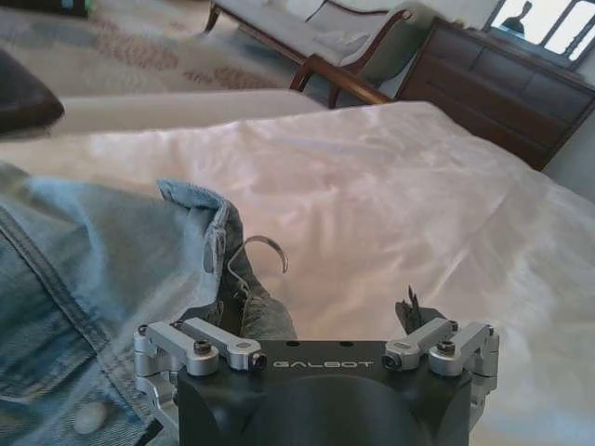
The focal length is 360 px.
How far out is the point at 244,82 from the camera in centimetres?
274.9

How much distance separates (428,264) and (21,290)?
45.5cm

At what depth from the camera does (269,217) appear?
0.47m

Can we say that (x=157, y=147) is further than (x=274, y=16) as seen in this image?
No

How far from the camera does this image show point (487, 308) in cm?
48.1

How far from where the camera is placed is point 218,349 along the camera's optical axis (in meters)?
0.13

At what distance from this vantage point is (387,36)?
2.52 m

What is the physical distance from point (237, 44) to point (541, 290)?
3.52 metres

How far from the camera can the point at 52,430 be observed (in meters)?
0.22

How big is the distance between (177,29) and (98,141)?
3.25 metres

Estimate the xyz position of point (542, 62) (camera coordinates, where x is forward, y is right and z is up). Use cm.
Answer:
(223.9, 154.8, 101.2)

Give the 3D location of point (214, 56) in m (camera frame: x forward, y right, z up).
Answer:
(2.946, -0.645, 1.379)

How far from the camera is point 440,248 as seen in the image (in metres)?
0.55

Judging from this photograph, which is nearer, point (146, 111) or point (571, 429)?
point (571, 429)

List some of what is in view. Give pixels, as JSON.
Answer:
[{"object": "clothes hanger", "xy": [258, 238]}]

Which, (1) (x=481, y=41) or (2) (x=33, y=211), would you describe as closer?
(2) (x=33, y=211)

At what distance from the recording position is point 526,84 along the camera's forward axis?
2306 millimetres

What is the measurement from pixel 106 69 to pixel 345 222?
86.88 inches
